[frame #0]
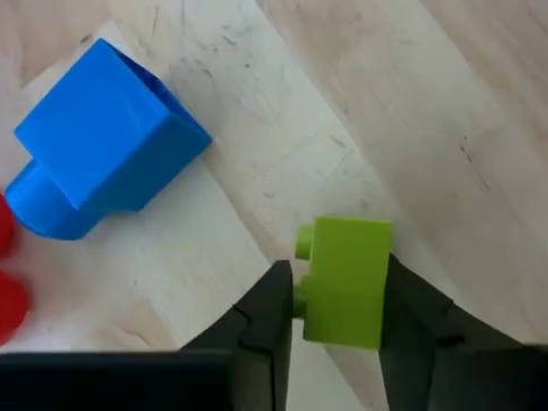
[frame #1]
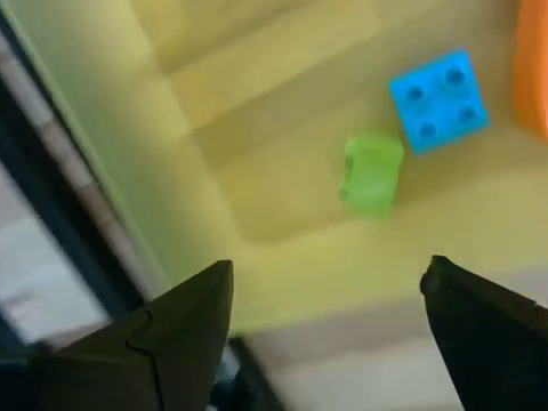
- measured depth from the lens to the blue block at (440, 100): 145mm
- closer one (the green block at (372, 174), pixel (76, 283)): the green block at (372, 174)
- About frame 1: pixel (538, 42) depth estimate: 126mm
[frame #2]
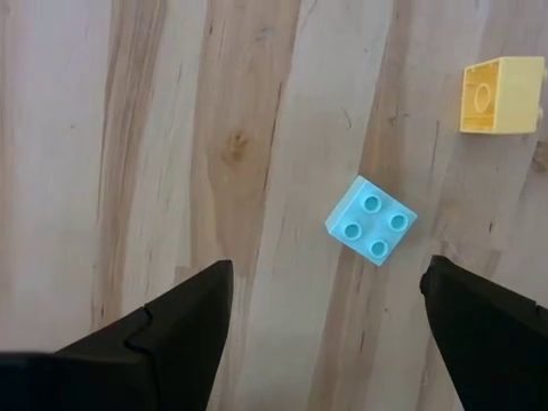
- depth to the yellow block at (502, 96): 153mm
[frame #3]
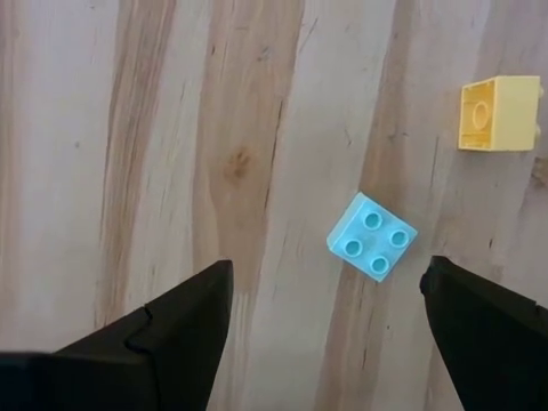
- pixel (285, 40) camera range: 181mm
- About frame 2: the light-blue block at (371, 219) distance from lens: 177mm
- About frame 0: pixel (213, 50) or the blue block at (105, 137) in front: the blue block at (105, 137)
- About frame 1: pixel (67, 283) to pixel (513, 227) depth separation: 90mm
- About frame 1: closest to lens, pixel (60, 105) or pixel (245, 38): pixel (245, 38)
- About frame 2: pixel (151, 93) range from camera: 186mm
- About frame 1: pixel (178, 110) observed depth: 204mm
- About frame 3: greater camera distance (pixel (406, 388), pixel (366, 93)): pixel (406, 388)
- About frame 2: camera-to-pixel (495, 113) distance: 154mm
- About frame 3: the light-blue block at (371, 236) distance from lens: 177mm
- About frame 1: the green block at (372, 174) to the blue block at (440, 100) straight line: 39mm
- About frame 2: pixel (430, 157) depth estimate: 190mm
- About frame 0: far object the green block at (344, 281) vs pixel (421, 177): pixel (421, 177)
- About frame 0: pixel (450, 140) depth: 115mm
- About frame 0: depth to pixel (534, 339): 109mm
